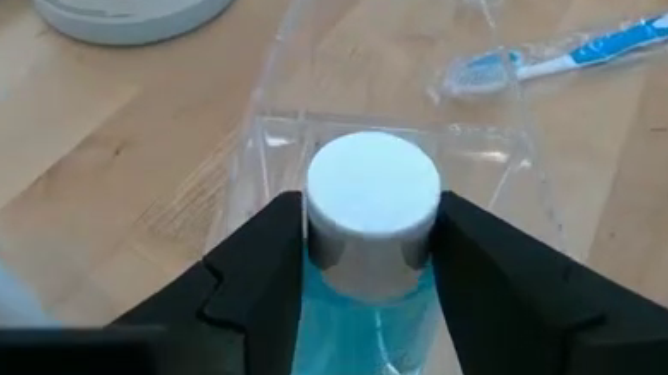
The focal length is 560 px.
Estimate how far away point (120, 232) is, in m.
0.20
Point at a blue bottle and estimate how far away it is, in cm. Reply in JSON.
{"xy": [370, 315], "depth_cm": 10.2}
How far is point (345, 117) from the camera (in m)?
0.24
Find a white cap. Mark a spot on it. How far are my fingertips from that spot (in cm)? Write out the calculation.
Where the fingertips would meet: at (364, 210), depth ~ 11.0 cm
White cap: at (374, 182), depth ~ 9.5 cm
Forward = object depth - fingertip depth = 9.5 - 11.0 = -1.5 cm
Right of the fingertips ~ 0.0 cm
Down from the fingertips ~ -0.7 cm
Straight-line distance = sqrt(forward**2 + right**2 + down**2) = sqrt((-1.5)**2 + 0.0**2 + (-0.7)**2) = 1.7 cm
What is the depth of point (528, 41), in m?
0.27
